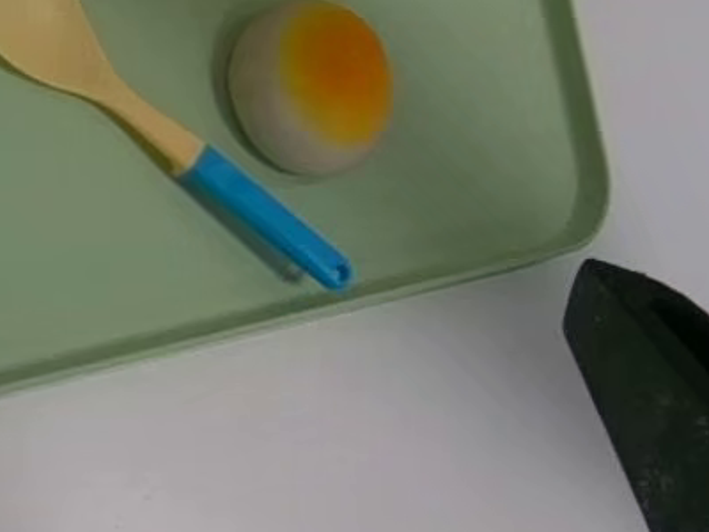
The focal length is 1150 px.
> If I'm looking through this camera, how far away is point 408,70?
50.4 cm from the camera.
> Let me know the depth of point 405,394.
I'd say 48.2 cm.
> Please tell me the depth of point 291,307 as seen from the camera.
That's 44.7 cm.
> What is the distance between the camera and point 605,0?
Somewhere near 59.4 cm.
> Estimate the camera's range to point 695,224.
61.3 cm from the camera.
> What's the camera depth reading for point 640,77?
60.1 cm.
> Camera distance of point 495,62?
53.8 cm from the camera.
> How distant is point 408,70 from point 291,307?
I get 12.1 cm.
